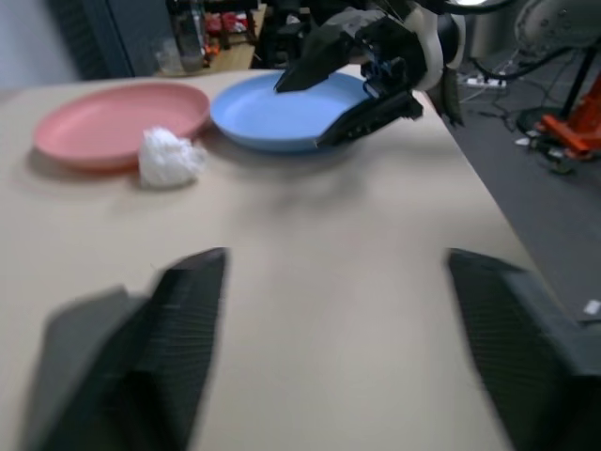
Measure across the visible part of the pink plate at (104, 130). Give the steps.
Real size ≈ 18.7 cm
Edge pixels: (36, 144), (208, 111)
Size in the image = √((208 - 36)² + (144 - 111)²) = 175 px
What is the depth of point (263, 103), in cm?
49.0
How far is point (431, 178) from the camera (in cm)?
34.5
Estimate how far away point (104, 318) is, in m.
0.203
